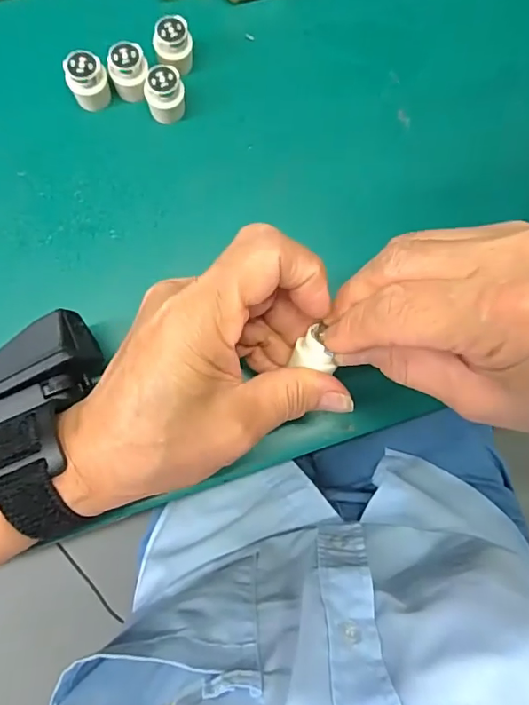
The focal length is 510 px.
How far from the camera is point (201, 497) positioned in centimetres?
46.4

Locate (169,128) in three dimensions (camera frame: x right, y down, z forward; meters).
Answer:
(-0.056, -0.131, 0.298)

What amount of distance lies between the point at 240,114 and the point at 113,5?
0.10m

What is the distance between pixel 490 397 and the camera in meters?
0.18

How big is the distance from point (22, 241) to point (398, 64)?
0.811 ft

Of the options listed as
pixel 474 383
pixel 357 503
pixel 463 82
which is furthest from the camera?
pixel 357 503

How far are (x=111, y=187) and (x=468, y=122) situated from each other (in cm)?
22.0

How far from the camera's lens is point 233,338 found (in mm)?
186

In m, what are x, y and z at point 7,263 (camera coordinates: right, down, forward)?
(-0.141, -0.049, 0.281)

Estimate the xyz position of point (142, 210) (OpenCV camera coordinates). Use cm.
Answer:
(-7.0, -8.1, 29.1)

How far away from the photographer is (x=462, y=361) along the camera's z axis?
185mm

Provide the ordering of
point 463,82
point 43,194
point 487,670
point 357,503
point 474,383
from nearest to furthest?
point 474,383
point 487,670
point 43,194
point 463,82
point 357,503

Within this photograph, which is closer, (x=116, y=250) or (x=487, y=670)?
(x=487, y=670)

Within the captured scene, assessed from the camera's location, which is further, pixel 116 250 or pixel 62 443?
pixel 116 250

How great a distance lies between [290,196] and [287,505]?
0.25 m

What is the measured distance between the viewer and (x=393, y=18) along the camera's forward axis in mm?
319

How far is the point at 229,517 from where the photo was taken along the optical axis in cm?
43.9

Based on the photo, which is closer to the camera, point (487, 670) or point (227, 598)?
point (487, 670)

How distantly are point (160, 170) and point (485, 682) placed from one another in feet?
0.98

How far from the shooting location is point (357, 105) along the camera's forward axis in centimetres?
30.9

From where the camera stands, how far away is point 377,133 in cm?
30.9

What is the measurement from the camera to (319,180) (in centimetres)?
30.1

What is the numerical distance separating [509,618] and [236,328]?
0.619 feet
